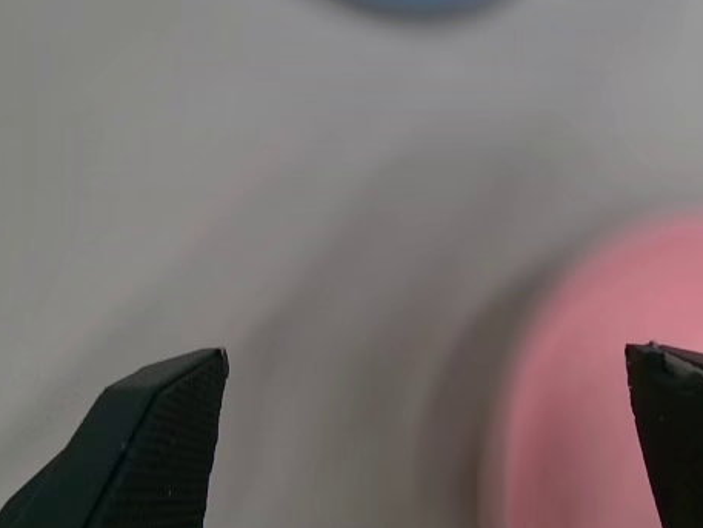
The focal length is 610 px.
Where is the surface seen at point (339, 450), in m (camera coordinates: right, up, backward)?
(-0.003, -0.048, -0.154)

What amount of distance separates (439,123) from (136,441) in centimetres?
16.7

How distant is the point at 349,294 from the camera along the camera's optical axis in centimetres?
17.8

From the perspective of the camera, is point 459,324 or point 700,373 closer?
point 700,373

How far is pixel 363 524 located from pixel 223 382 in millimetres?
65

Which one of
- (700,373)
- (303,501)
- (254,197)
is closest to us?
(700,373)

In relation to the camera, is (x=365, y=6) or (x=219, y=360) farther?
(x=365, y=6)

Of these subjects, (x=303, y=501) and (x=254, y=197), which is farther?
(x=254, y=197)

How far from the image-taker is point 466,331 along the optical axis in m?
0.176

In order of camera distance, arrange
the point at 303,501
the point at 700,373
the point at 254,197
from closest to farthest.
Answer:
the point at 700,373
the point at 303,501
the point at 254,197

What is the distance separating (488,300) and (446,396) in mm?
34

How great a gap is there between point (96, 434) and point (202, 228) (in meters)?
0.119

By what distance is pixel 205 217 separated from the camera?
0.185 meters

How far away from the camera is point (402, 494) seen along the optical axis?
5.88 inches

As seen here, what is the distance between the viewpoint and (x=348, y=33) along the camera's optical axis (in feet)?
0.728

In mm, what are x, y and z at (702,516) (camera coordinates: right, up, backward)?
(45, -32, -74)

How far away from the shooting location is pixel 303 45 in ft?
0.718

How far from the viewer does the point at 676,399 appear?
0.083 m

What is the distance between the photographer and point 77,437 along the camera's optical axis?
0.069m

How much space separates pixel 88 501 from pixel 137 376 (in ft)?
0.083

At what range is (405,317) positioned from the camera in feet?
0.580

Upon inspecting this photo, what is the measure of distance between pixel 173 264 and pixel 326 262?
4.4 cm

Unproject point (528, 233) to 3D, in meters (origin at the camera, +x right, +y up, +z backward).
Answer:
(0.057, 0.010, -0.194)
